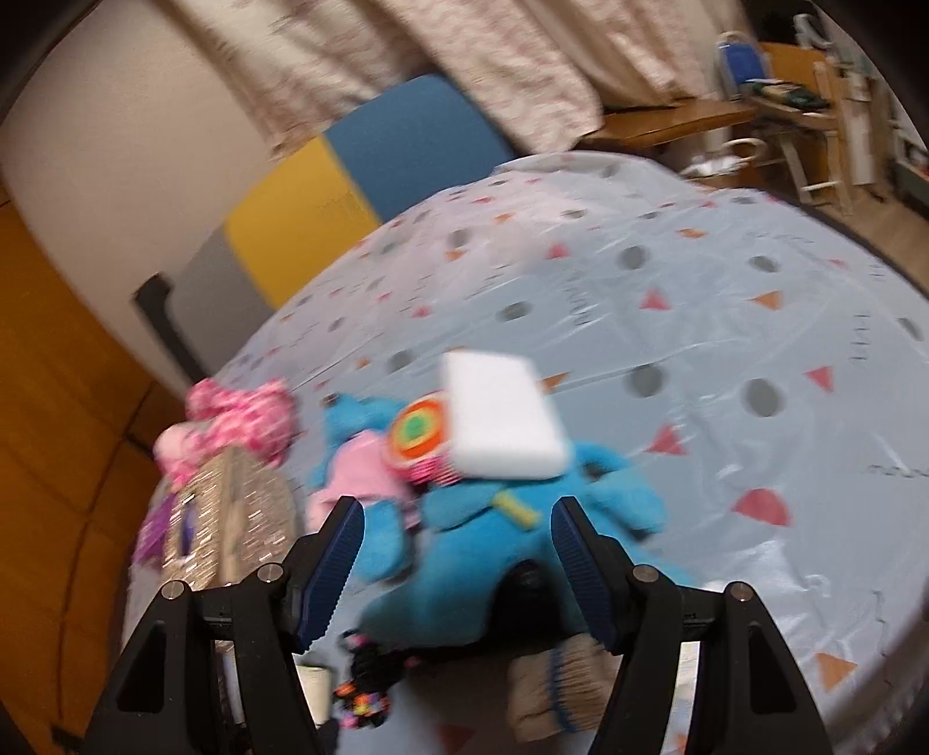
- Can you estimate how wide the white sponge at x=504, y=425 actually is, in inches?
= 2.2
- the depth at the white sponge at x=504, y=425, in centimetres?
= 16.7
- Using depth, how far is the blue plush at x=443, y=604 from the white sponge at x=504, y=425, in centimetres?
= 9.5
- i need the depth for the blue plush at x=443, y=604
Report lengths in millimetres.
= 160
